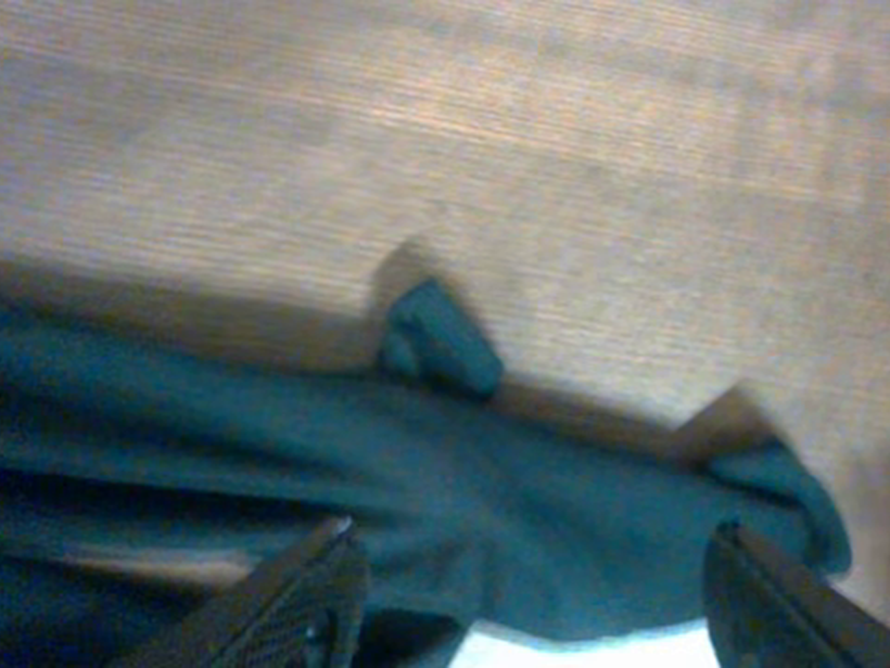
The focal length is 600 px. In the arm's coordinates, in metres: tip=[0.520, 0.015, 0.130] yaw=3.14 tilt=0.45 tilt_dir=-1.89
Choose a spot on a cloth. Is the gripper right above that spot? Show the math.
Cloth: at (132, 446)
Spot straight below the gripper: (481, 426)
Error right in the image: about -0.120 m
Error up in the image: about -0.005 m
Image right, in the arm's axes = (cos(yaw), sin(yaw)) = (cos(3.14), sin(3.14)) = (-1.000, 0.002)
Image up, in the arm's axes = (-sin(yaw), cos(yaw)) = (-0.002, -1.000)
Move = error right * image right + error up * image up = -0.120 * (-1.000, 0.002) + (-0.005) * (-0.002, -1.000) = (0.120, 0.005) m
Target = tip + move = (0.520, 0.015) + (0.120, 0.005) = (0.640, 0.020) m
Length of the move = sqrt(0.120^2 + 0.005^2) = 0.120 m
Lined up (within 0.02 m)? 0.120 >= 0.02, so no
